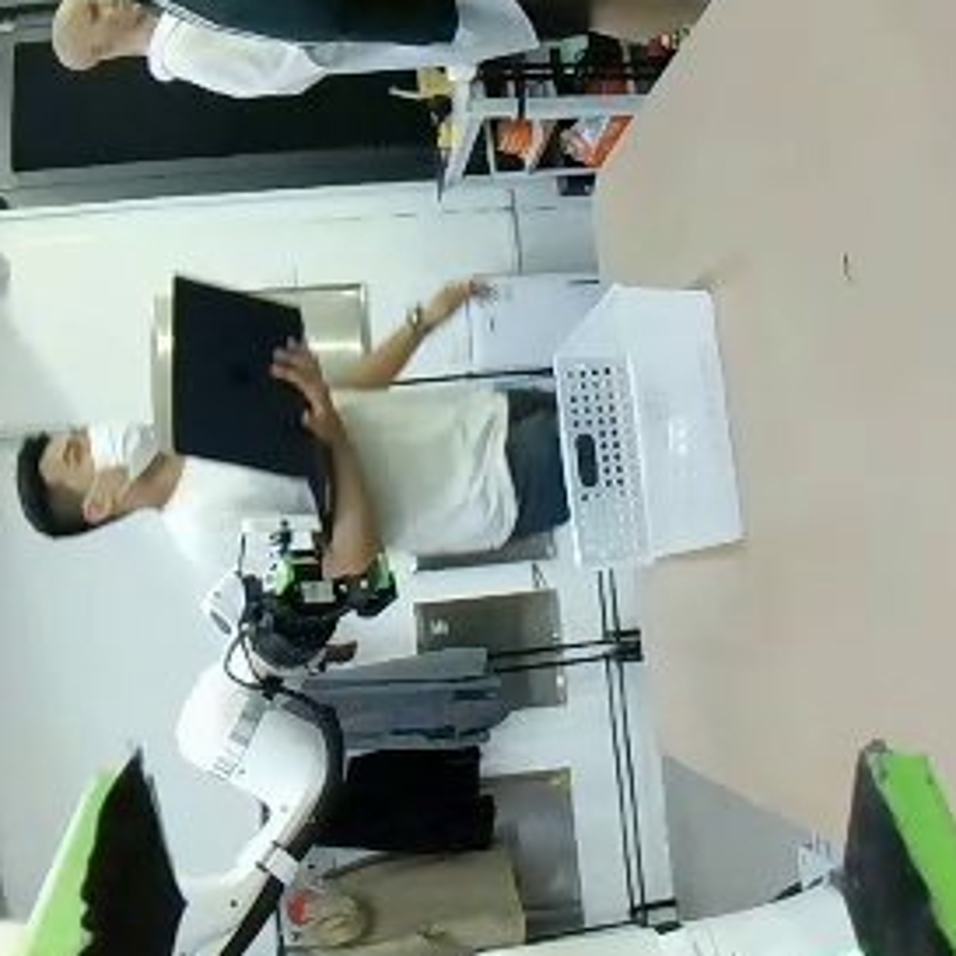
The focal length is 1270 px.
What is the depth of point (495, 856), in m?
4.03
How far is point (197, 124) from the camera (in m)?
4.31
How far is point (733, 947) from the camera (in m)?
1.03
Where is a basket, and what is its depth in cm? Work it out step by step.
Pixel: (642, 365)
Edges: (627, 290), (660, 554)
Apparent size = sqrt((660 - 627)^2 + (554 - 290)^2) = 266 px
Physical size: about 19.5 cm
Distance from the camera = focal length * physical size / apparent size = 1270 * 19.5 / 266 = 93.1 cm
